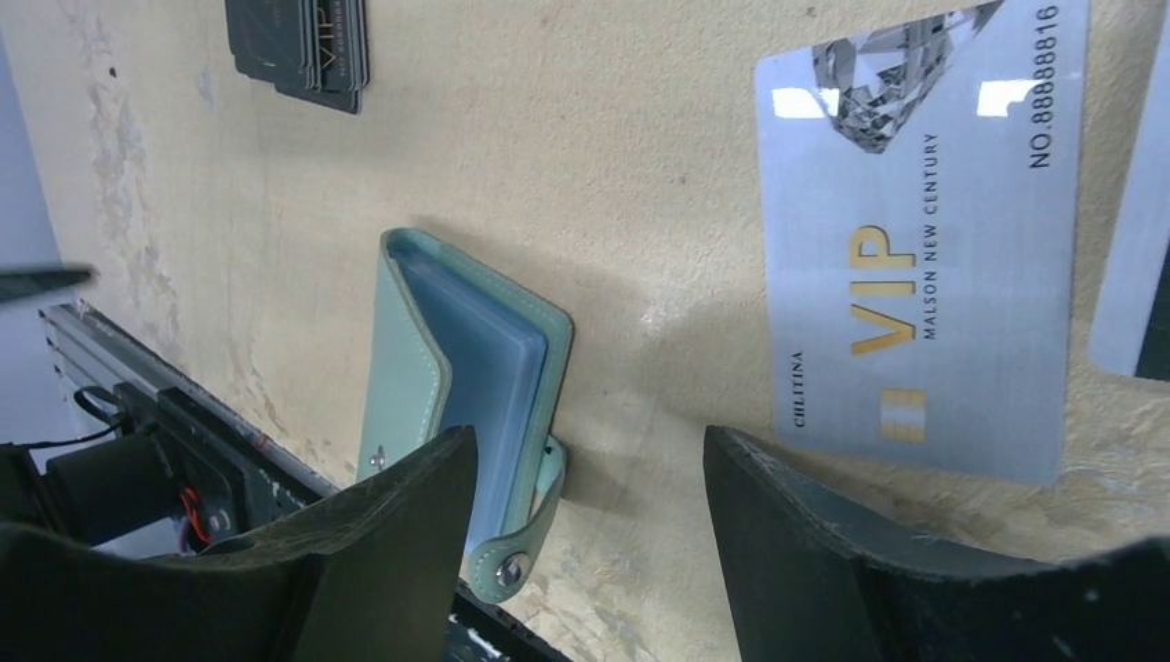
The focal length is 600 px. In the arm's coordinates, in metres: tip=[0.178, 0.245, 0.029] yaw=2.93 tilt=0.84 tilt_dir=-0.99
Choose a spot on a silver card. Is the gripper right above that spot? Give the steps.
Silver card: pixel (919, 236)
Where the gripper would land: (640, 417)
Offset right in the picture ≈ 0.063 m
Offset up in the picture ≈ 0.053 m
Picture right, in the arm's axes = (cos(yaw), sin(yaw)) = (cos(2.93), sin(2.93)) = (-0.978, 0.210)
Picture up, in the arm's axes = (-sin(yaw), cos(yaw)) = (-0.210, -0.978)
Move = offset right · picture right + offset up · picture up = 0.063 · (-0.978, 0.210) + 0.053 · (-0.210, -0.978) = (-0.073, -0.039) m
New position = tip + move = (0.178, 0.245) + (-0.073, -0.039) = (0.105, 0.206) m
Distance to move = √((-0.073)² + (-0.039)²) = 0.083 m
Lined up (within 0.02 m)? 0.083 ≥ 0.02, so no
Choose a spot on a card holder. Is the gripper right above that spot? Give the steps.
Card holder: pixel (471, 373)
Where the gripper would land: (640, 417)
Offset right in the picture ≈ -0.051 m
Offset up in the picture ≈ 0.006 m
Picture right, in the arm's axes = (cos(yaw), sin(yaw)) = (cos(2.93), sin(2.93)) = (-0.978, 0.210)
Picture up, in the arm's axes = (-sin(yaw), cos(yaw)) = (-0.210, -0.978)
Move = offset right · picture right + offset up · picture up = -0.051 · (-0.978, 0.210) + 0.006 · (-0.210, -0.978) = (0.049, -0.017) m
New position = tip + move = (0.178, 0.245) + (0.049, -0.017) = (0.227, 0.228) m
Distance to move = √(0.049² + (-0.017)²) = 0.052 m
Lined up (within 0.02 m)? 0.052 ≥ 0.02, so no
